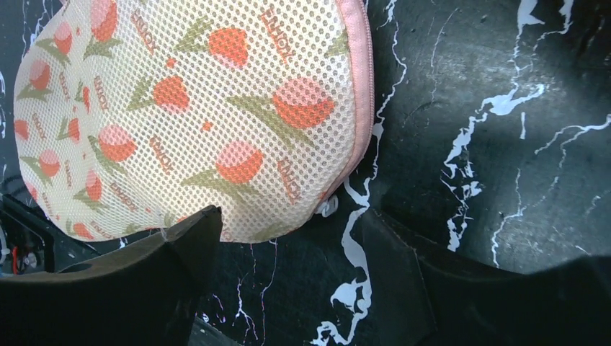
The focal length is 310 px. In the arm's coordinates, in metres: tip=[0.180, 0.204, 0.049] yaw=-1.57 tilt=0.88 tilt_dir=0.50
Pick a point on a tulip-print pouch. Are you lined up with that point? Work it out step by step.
Tulip-print pouch: pixel (194, 101)
Spot straight below the gripper: (296, 210)
Error right in the image: about -0.054 m
Error up in the image: about 0.055 m
Image right, in the arm's axes = (cos(yaw), sin(yaw)) = (cos(-1.57), sin(-1.57)) = (0.001, -1.000)
Image up, in the arm's axes = (-sin(yaw), cos(yaw)) = (1.000, 0.001)
Move = error right * image right + error up * image up = -0.054 * (0.001, -1.000) + 0.055 * (1.000, 0.001) = (0.055, 0.054) m
Target = tip + move = (0.180, 0.204) + (0.055, 0.054) = (0.235, 0.258) m
Length of the move = sqrt(0.055^2 + 0.054^2) = 0.077 m
Lined up (within 0.02 m)? 0.077 >= 0.02, so no
